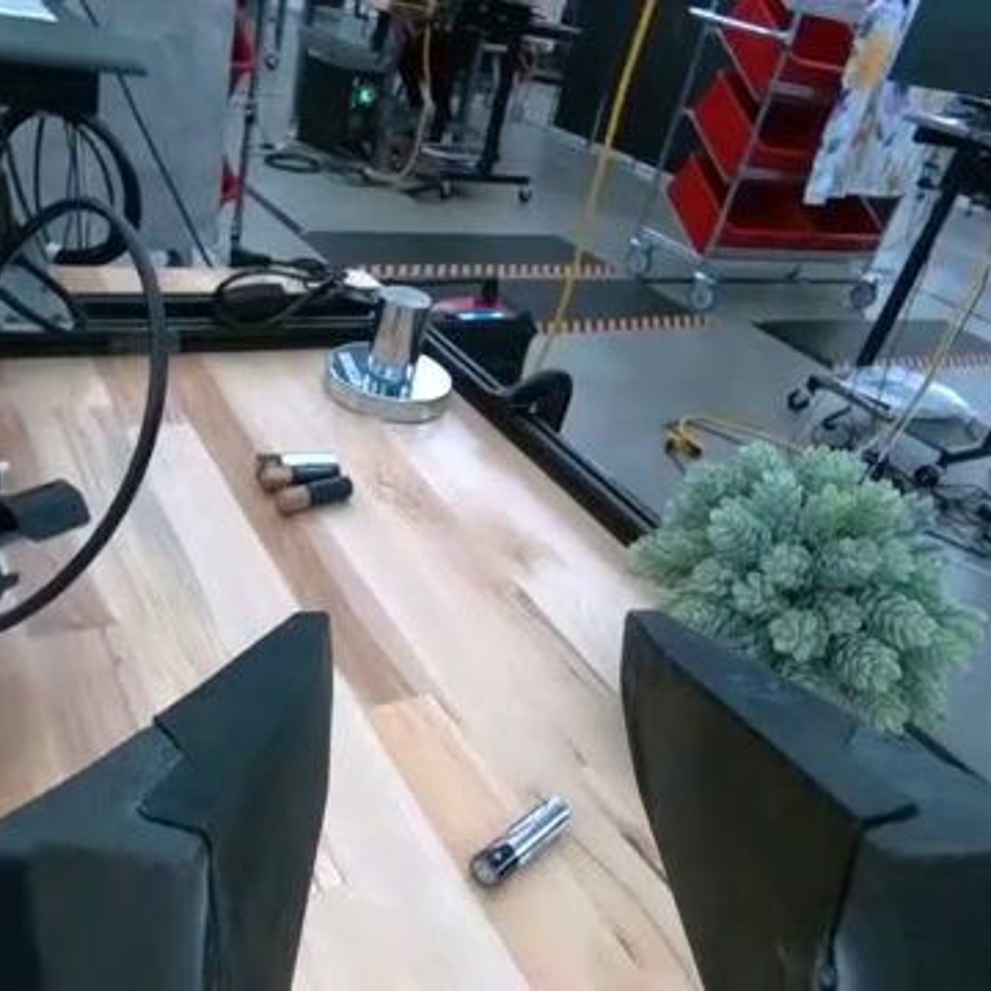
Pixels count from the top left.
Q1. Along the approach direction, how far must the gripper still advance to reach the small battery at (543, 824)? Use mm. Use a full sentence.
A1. Looking down the gripper's axis, the fingertips are behind the small battery at (543, 824) by 195 mm.

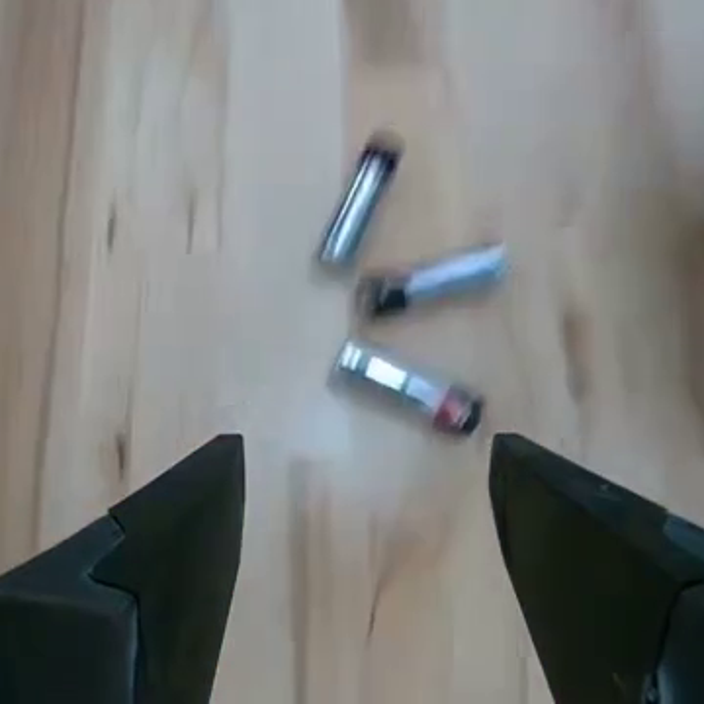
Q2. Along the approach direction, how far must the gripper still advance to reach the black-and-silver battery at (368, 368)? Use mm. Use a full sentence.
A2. Looking down the gripper's axis, the fingertips are behind the black-and-silver battery at (368, 368) by 90 mm.

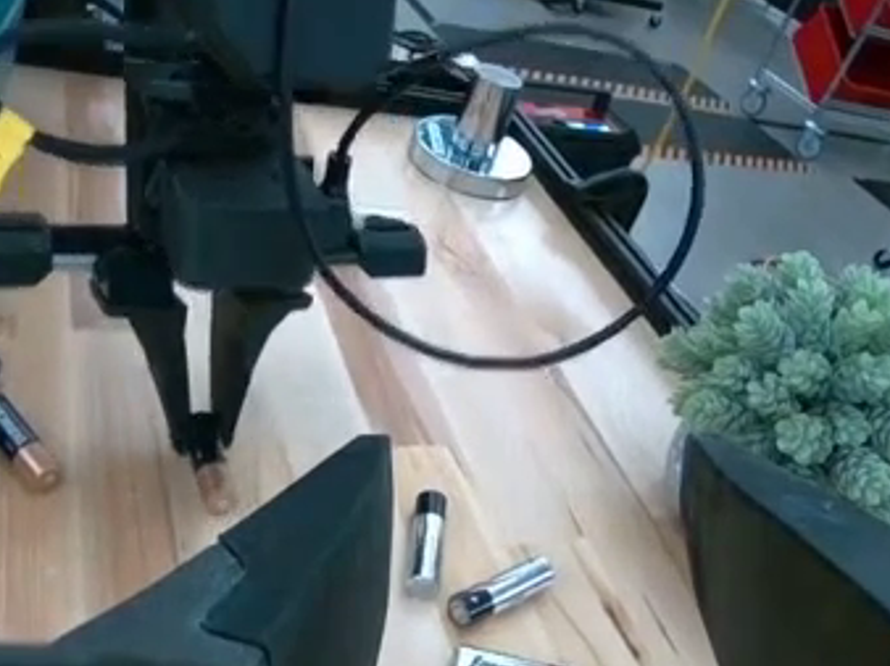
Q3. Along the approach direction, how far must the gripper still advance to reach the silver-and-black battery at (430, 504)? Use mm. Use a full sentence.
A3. Looking down the gripper's axis, the fingertips are behind the silver-and-black battery at (430, 504) by 225 mm.

